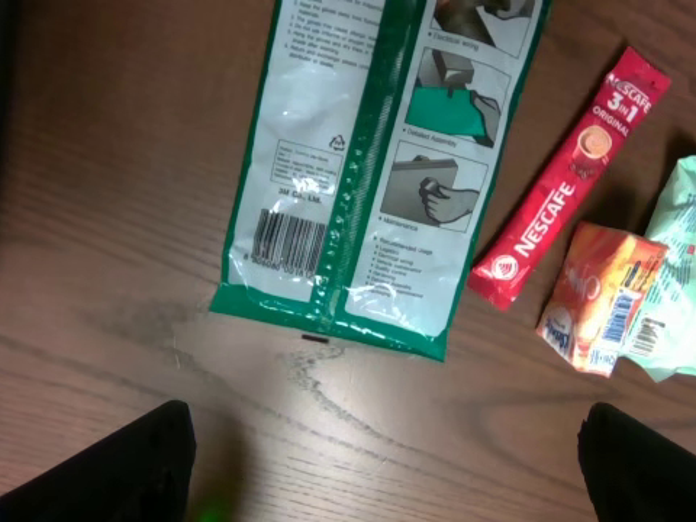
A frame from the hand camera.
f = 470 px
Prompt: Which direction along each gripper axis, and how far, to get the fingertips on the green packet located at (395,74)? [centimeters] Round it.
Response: The hand-frame displacement from the fingertips to the green packet located at (395,74) is 1 cm right, 5 cm up and 18 cm forward.

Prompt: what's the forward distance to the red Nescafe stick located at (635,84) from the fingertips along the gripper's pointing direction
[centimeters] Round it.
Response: Close to 20 cm.

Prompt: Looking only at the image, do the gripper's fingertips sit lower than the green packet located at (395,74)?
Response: Yes.

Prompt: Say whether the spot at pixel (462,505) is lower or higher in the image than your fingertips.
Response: In the image, the spot at pixel (462,505) appears lower than the fingertips.

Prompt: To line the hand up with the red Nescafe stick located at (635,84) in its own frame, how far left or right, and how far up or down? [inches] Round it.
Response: It's 5 in right and 2 in up in the gripper's frame.

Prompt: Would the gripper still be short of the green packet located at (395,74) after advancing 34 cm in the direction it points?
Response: No

